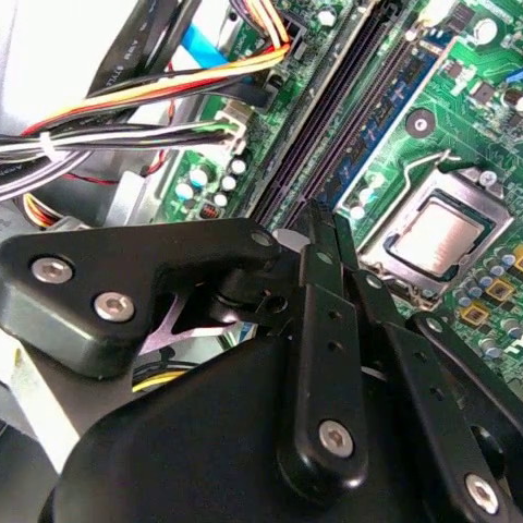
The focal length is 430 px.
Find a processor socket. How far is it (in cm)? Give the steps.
Pixel: (444, 226)
Opposite edges: (392, 280), (476, 185)
Span in the image = √((476 - 392)² + (280 - 185)²) = 127 px
Real span ≈ 5.9 cm
Distance from the camera = focal length × real span / span in the image = 430 × 5.9 / 127 = 20.0 cm
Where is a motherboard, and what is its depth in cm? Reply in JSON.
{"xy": [467, 131], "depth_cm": 17.8}
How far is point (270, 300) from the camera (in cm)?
11.9
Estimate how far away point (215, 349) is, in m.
0.27
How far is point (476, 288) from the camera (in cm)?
21.0
